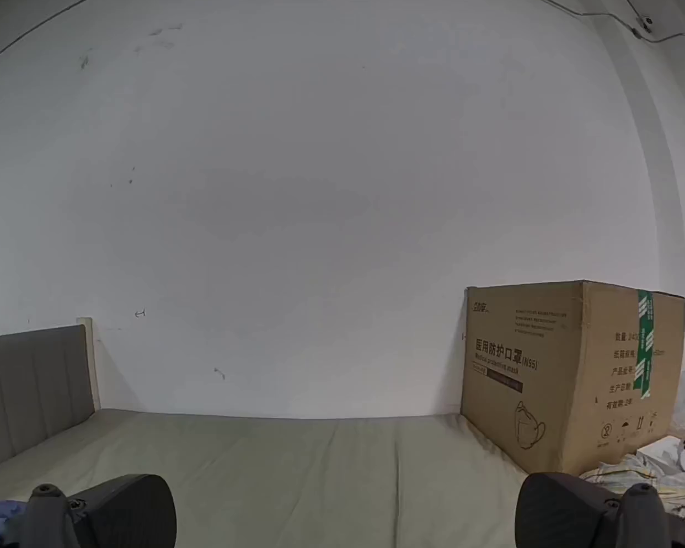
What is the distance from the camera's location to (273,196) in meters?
1.124

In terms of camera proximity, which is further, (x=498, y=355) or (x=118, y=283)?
(x=118, y=283)

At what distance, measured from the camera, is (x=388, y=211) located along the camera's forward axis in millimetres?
1147

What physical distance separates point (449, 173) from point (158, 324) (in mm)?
1259

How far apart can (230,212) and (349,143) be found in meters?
0.517

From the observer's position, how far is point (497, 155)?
1.191 metres

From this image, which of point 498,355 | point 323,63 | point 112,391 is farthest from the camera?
point 323,63

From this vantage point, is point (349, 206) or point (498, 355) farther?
point (349, 206)

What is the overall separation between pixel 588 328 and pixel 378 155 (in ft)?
3.038

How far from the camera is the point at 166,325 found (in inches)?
41.32

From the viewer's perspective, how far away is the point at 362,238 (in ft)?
3.718

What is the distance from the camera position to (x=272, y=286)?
3.591 ft

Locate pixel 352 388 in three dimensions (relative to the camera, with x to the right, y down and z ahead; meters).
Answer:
(0.035, 0.414, 1.080)

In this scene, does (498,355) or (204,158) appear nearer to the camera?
(498,355)

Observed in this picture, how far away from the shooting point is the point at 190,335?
3.458 feet

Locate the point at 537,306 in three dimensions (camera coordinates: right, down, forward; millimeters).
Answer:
(503, 65, 707)

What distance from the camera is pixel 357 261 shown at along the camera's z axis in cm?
112.5

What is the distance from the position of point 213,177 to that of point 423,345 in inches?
39.98

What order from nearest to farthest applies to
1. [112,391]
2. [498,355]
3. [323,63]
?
1. [498,355]
2. [112,391]
3. [323,63]

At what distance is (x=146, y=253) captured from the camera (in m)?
1.068

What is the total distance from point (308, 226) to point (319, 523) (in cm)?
92.4

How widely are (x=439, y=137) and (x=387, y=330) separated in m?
0.809

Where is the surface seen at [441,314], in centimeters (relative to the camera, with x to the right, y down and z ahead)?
(37.2, 14.3, 113.2)
